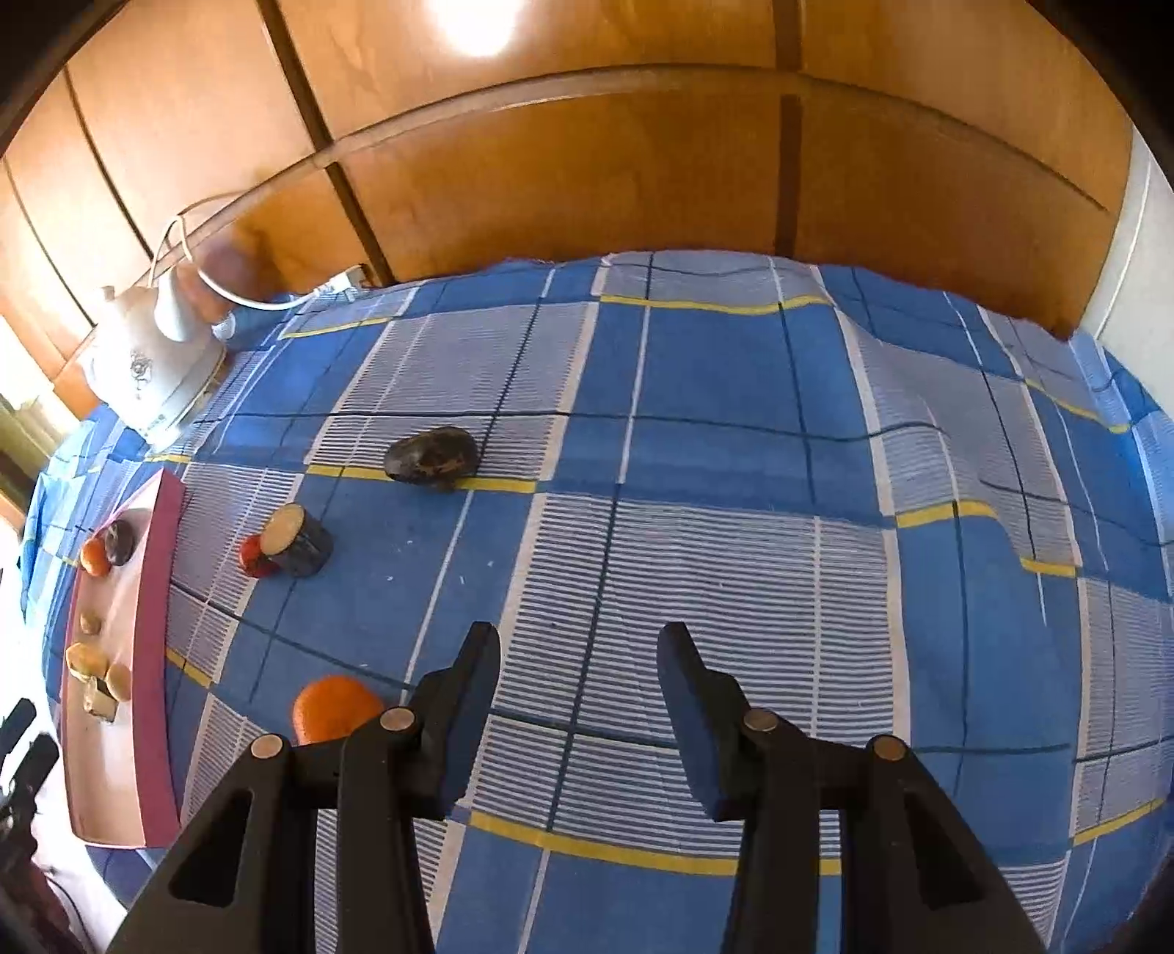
With the gripper opened to 1.3 cm, will the dark oval fruit @ (434, 457) fit between the fingers? Answer yes or no.
Answer:
no
the small red tomato @ (254, 556) or the loose round orange @ (336, 709) nearer to camera
Answer:
the loose round orange
How far is the counter @ (734, 441) located from the loose round orange @ (336, 709), in centimetres?
Answer:
about 22 cm
